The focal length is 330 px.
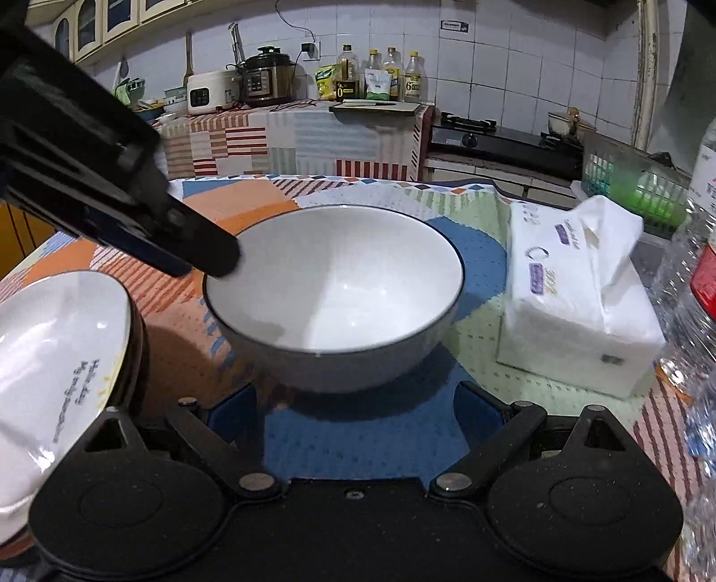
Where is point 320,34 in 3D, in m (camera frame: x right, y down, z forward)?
(-0.160, -1.249, 1.126)

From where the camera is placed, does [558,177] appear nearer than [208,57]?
Yes

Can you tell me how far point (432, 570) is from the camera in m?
0.04

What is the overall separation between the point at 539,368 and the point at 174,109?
6.171ft

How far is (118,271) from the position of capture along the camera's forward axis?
26.3 cm

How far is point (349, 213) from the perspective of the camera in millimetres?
195

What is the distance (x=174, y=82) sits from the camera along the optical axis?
135.9 centimetres

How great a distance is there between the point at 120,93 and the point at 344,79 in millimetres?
1426

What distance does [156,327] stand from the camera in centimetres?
20.4

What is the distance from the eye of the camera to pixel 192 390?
0.17 meters

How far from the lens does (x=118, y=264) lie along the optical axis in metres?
0.27

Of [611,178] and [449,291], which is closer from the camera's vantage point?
[449,291]

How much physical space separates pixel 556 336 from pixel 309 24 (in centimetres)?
165.5

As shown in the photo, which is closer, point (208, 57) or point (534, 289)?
point (534, 289)

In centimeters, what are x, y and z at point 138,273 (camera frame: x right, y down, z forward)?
(-19.8, -3.4, 25.8)

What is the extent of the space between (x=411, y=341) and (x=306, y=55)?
1.63 m

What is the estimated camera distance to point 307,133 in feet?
3.47
